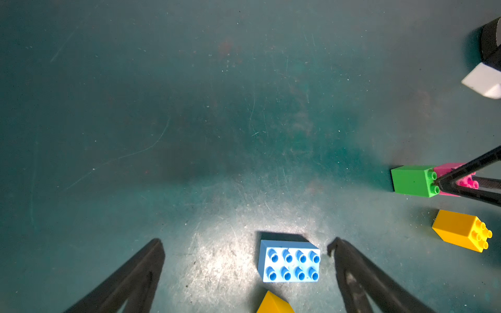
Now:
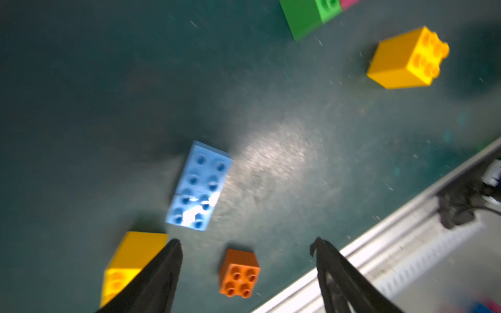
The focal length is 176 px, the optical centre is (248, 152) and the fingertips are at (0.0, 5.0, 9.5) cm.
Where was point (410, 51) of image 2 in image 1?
[468, 227]
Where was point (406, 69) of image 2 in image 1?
[467, 238]
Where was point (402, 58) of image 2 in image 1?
[463, 229]
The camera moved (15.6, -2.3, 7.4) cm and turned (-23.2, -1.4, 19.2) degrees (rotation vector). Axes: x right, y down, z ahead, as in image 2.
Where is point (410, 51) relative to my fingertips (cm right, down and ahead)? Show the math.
Match in image 1: (468, 227)
Lens distortion: small, but non-square pixels can throw off triangulation
Depth by eye ≈ 13.9 cm
Right of the camera ≈ 12.9 cm
Down from the camera ≈ -7.5 cm
Offset = (right, down, depth) - fingertips = (12.9, -7.5, 13.9) - (0.0, 5.0, 9.5) = (12.9, -12.5, 4.4) cm
If I closed now, would that point be between the fingertips? no
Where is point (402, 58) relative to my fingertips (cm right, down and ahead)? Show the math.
Match in image 1: (463, 229)
Lens distortion: small
Without the rotation = (463, 229) rotated by (23.2, 1.4, -19.2) degrees = (474, 81)
Disparity in x = 474 - 402 = 72 px
Pixels from centre = 474 - 248 = 226 px
Depth = (focal length * move right - pixels from centre * move ahead) / disparity = (176 * 15.6 - 226 * 7.4) / 72 = (2745.6 - 1672.4) / 72 = 1073.2 / 72 = 14.9 cm
Right of the camera ≈ 13.2 cm
Down from the camera ≈ -7.5 cm
Offset = (right, down, depth) - fingertips = (13.2, -7.5, 14.9) - (0.0, 5.0, 9.5) = (13.2, -12.5, 5.4) cm
If I closed now, would that point be between the fingertips? no
